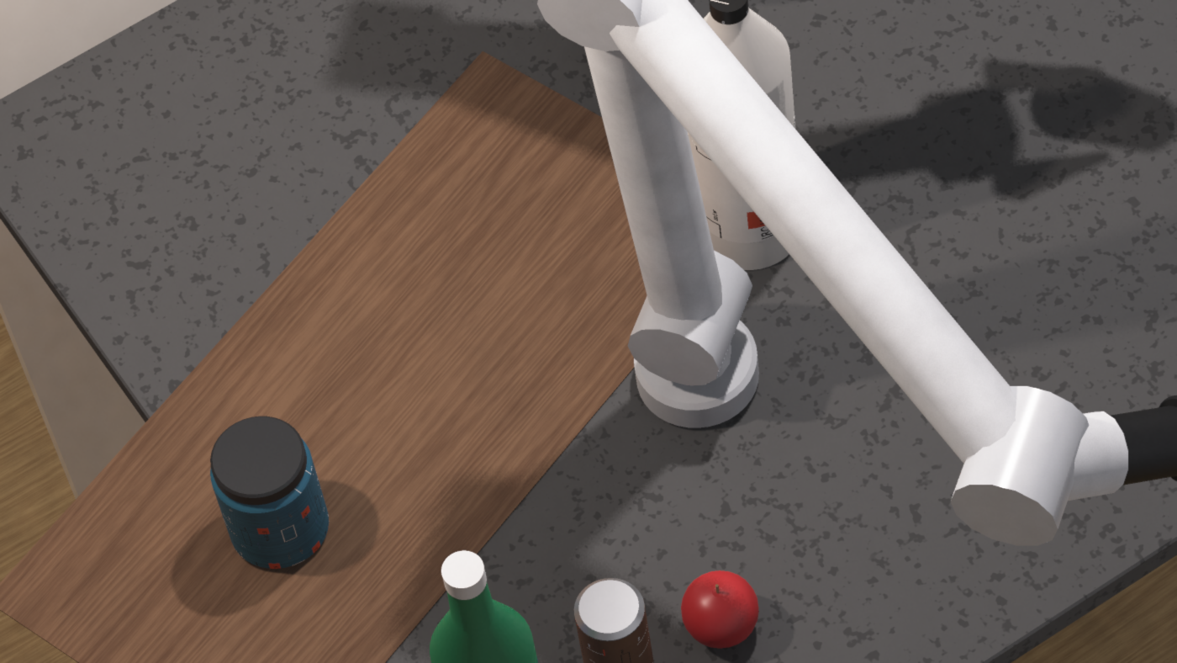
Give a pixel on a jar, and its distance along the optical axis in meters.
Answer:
[268,492], 2.886 meters

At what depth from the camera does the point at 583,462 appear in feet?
9.874

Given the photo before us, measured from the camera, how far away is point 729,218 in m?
3.035

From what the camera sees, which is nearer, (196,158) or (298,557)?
(298,557)

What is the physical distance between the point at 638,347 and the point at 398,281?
0.266 meters

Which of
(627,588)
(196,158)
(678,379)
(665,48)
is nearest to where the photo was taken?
(665,48)

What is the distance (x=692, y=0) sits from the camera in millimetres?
3255

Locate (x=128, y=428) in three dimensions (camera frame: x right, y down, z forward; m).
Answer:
(-0.460, 0.097, 3.732)

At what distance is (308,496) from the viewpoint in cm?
292.0

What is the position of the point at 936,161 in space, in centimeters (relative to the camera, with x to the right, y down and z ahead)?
(29.3, -14.3, 313.9)

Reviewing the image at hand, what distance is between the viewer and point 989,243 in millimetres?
3089

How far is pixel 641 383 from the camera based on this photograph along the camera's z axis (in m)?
3.007

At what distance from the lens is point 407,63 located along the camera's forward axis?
3.246m

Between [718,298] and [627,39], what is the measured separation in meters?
0.385

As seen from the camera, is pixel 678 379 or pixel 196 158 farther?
pixel 196 158

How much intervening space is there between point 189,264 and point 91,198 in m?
0.116

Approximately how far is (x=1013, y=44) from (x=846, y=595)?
554 millimetres

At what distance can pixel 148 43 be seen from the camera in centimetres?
328.4
